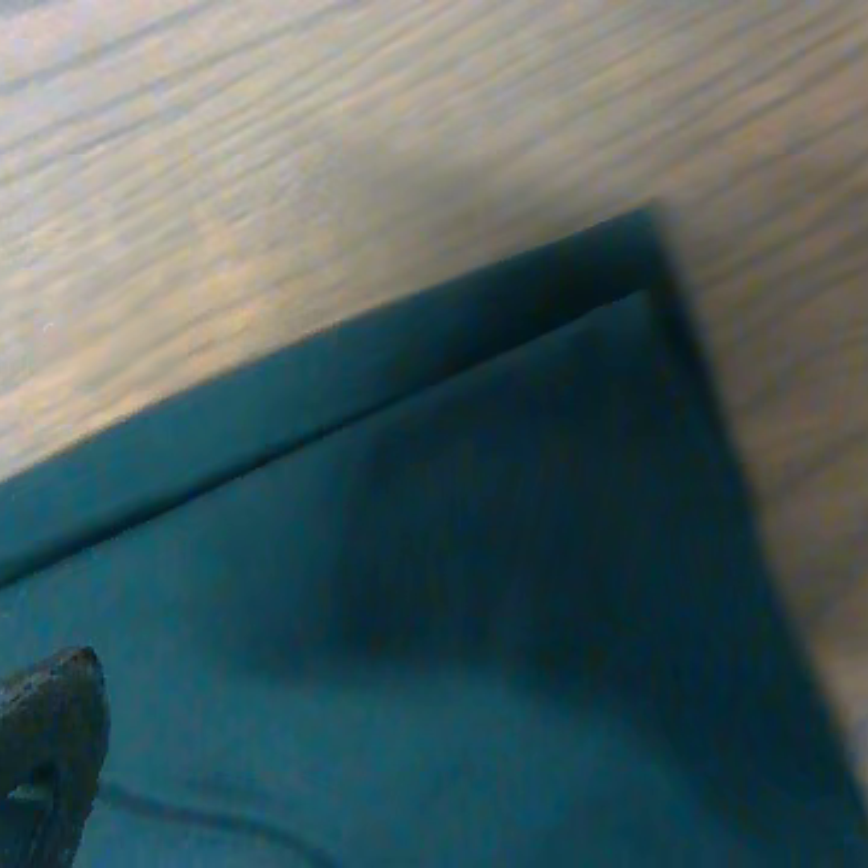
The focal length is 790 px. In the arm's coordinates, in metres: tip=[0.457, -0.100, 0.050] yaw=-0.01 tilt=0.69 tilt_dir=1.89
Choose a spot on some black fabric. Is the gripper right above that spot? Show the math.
Black fabric: at (396, 565)
Spot straight below the gripper: (567, 677)
Offset right in the image ≈ -0.036 m
Offset up in the image ≈ 0.022 m
Image right, in the arm's axes = (cos(yaw), sin(yaw)) = (cos(-0.01), sin(-0.01)) = (1.000, -0.010)
Image up, in the arm's axes = (-sin(yaw), cos(yaw)) = (0.010, 1.000)
Move = offset right * image right + offset up * image up = -0.036 * (1.000, -0.010) + 0.022 * (0.010, 1.000) = (-0.036, 0.022) m
New position = tip + move = (0.457, -0.100) + (-0.036, 0.022) = (0.421, -0.078) m
Distance to move = sqrt((-0.036)^2 + 0.022^2) = 0.042 m
Lined up (within 0.02 m)? 0.042 >= 0.02, so no
